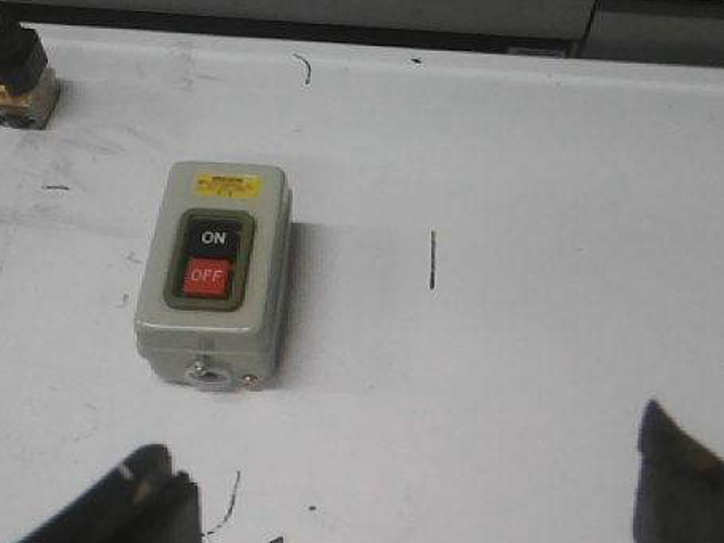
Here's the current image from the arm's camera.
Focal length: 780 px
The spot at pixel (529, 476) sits 34.5 centimeters from the camera.
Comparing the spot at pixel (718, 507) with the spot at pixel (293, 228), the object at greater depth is the spot at pixel (293, 228).
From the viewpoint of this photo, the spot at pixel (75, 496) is 33.8 centimeters away.
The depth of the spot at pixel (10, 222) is 41.9 centimeters.
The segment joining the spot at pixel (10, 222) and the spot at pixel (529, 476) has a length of 29.1 centimeters.
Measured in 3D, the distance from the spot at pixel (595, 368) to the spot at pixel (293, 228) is 17.1 centimeters.
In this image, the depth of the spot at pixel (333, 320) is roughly 38.8 centimeters.
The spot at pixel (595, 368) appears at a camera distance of 37.6 centimeters.
